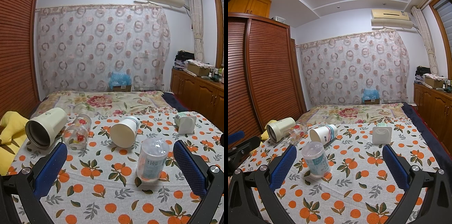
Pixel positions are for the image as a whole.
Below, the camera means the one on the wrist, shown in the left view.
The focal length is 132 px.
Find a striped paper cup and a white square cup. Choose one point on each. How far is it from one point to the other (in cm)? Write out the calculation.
Striped paper cup: pixel (124, 132), depth ≈ 32.8 cm
White square cup: pixel (185, 122), depth ≈ 38.7 cm
Gap in the image plane ≈ 20.0 cm
Depth gap = 38.7 − 32.8 = 5.9 cm
Distance = √(gap in the image plane² + depth gap²) = √(20.0² + 5.9²) = 20.9 cm
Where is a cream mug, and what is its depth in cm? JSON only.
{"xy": [46, 128], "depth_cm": 28.9}
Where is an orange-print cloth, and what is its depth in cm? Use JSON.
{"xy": [100, 190], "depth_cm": 21.9}
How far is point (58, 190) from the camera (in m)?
0.204
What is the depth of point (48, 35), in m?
1.748
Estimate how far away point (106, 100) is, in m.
1.370
